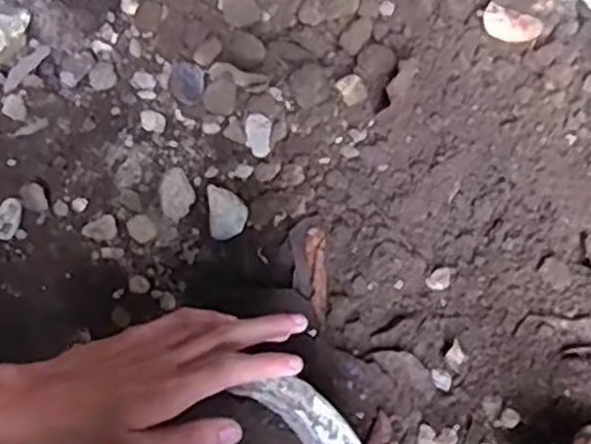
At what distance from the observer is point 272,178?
658mm

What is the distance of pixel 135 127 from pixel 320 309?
9.50 inches

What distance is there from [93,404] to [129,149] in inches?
11.67

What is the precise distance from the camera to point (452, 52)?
0.714 meters

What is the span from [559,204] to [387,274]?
7.07 inches

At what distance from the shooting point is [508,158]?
0.706 metres

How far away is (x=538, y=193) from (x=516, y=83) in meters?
0.114

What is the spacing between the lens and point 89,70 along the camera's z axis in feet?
2.157

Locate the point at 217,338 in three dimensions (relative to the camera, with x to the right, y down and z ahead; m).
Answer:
(-0.048, 0.072, 0.433)

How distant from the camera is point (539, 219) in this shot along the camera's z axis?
0.711 meters

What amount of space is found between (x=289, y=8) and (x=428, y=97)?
0.164 meters

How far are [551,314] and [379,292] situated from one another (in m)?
0.166

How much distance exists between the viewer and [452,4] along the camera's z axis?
2.399 feet

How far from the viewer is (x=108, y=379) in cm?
42.0

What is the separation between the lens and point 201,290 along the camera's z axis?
2.111ft

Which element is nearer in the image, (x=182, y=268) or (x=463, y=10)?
(x=182, y=268)

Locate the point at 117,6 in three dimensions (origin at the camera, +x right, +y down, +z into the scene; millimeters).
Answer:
(-178, -216, 691)

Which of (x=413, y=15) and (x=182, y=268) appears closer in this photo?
(x=182, y=268)

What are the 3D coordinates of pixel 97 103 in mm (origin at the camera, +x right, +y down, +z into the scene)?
(-190, -114, 661)

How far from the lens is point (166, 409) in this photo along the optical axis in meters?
0.415

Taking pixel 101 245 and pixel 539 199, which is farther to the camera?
pixel 539 199
